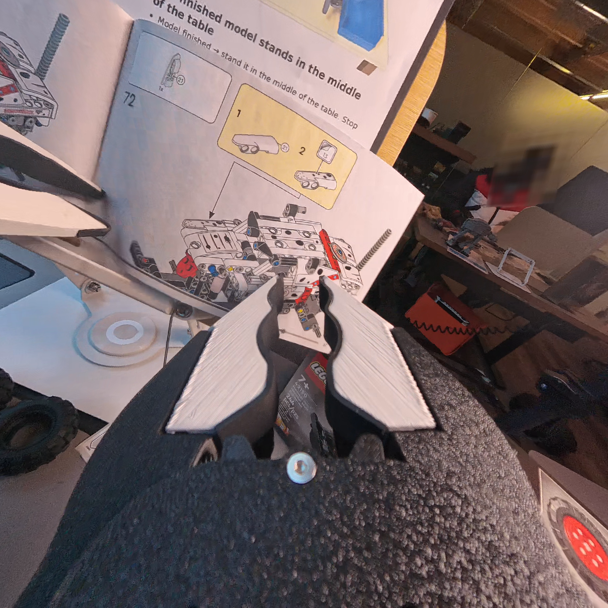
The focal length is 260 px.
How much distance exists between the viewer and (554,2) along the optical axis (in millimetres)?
2661

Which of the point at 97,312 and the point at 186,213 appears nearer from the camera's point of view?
the point at 186,213

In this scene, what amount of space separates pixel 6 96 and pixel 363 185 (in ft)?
0.652

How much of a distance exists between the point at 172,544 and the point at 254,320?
66mm

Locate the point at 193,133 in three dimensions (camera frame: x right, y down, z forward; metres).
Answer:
(-0.060, -0.092, 0.137)

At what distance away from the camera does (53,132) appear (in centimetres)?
14.2

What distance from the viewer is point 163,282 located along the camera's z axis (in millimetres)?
152

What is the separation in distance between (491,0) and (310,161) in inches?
186.75

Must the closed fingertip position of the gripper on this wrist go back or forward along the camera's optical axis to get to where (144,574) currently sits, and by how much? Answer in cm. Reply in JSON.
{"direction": "back", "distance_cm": 11.4}

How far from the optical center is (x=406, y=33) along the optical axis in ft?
0.439

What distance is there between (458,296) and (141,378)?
2.146 metres

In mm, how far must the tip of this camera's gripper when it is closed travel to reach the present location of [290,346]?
254

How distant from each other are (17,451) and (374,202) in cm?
30.4

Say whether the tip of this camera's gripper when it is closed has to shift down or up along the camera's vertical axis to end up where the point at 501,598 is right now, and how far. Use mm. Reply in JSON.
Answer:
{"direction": "down", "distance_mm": 57}

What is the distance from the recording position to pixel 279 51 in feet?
0.448

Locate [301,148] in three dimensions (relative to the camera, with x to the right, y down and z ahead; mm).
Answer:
(-1, -87, 142)

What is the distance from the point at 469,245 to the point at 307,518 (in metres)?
1.595

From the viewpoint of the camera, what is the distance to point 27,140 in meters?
0.123

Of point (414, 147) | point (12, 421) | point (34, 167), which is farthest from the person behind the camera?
point (414, 147)

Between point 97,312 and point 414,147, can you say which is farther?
point 414,147

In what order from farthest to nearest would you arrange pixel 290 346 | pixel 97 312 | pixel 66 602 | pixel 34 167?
pixel 290 346, pixel 97 312, pixel 34 167, pixel 66 602

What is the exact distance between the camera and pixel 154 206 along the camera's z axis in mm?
145

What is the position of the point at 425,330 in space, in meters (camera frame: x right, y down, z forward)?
(0.851, 0.186, 1.791)

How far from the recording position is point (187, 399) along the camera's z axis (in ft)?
0.227

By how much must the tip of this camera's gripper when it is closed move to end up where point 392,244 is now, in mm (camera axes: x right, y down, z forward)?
(57, -24, 10)

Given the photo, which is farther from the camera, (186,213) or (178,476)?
(186,213)

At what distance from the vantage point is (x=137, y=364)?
0.280 m
